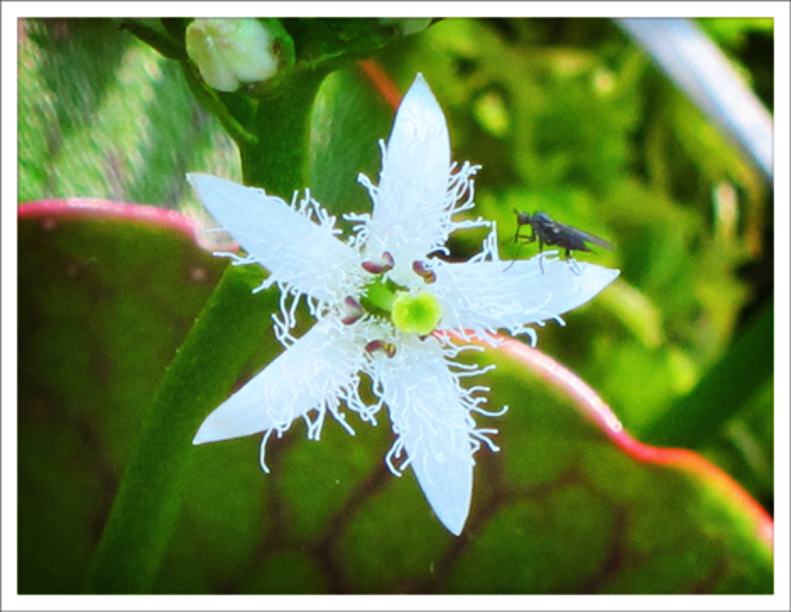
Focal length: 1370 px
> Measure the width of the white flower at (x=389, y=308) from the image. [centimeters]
2.1 cm.
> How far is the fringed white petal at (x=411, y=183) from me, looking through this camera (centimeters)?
6.3 cm.
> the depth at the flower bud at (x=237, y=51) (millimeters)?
55 mm.
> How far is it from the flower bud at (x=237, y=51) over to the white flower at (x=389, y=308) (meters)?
0.013 m.
